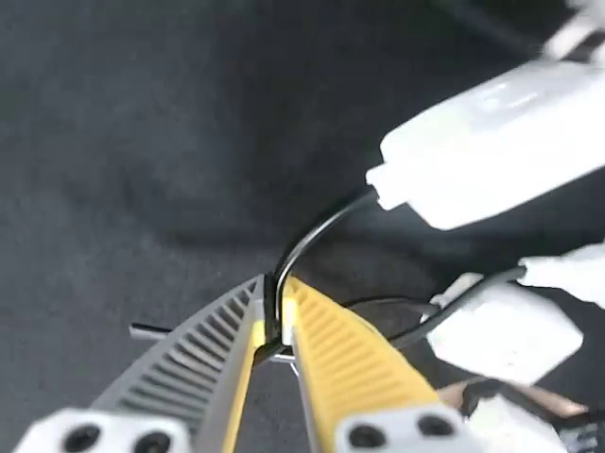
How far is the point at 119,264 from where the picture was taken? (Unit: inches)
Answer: 5.6 inches, roughly.
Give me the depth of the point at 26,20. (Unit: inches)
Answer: About 4.0 inches.
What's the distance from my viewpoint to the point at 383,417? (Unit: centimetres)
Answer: The point at 383,417 sits about 7.4 centimetres away.
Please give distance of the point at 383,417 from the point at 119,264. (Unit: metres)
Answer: 0.101 metres
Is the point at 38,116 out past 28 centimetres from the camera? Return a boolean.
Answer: false
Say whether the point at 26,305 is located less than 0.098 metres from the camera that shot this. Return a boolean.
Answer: false
